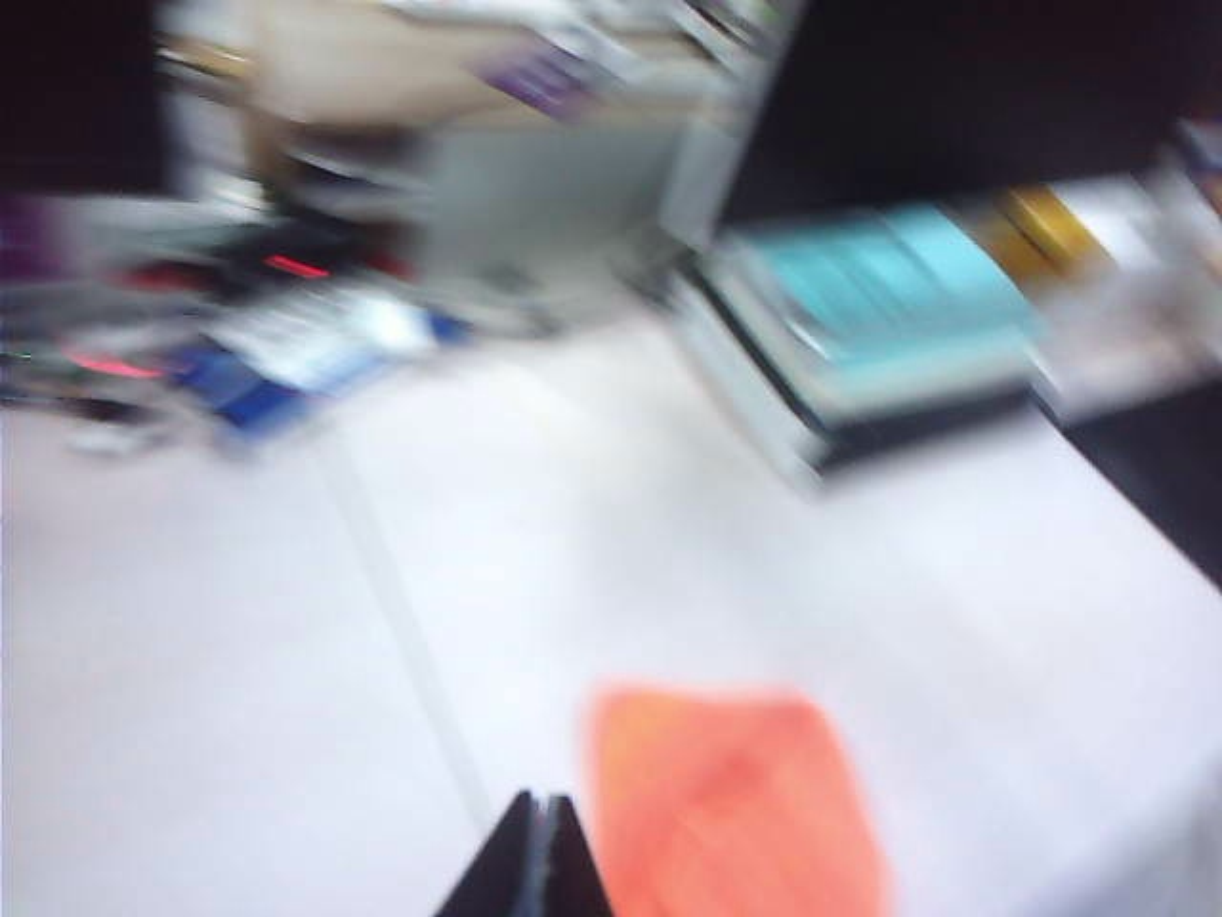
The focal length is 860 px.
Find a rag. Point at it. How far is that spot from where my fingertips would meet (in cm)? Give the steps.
Where the fingertips would meet: pixel (542, 808), depth: about 9.5 cm
Rag: pixel (736, 803), depth: about 50.9 cm
Ahead = object depth - fingertip depth = 50.9 - 9.5 = 41.4 cm
Right of the fingertips: about 7.3 cm
Down from the fingertips: about 16.3 cm
Total distance = sqrt(ahead^2 + right^2 + down^2) = sqrt(41.4^2 + 7.3^2 + 16.3^2) = 45.1 cm
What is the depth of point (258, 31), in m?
0.68
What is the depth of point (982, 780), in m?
0.56
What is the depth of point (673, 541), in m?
0.63
